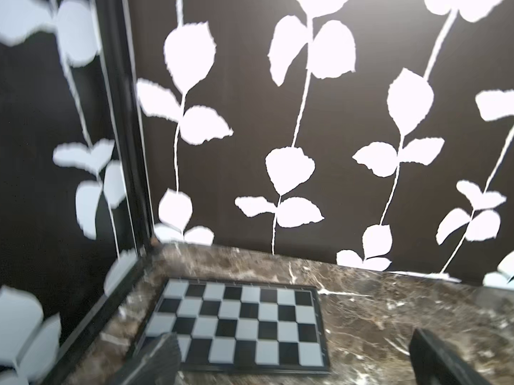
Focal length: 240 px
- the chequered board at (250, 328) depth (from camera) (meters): 0.371
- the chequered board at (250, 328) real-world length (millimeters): 267
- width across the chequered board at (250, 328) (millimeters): 137
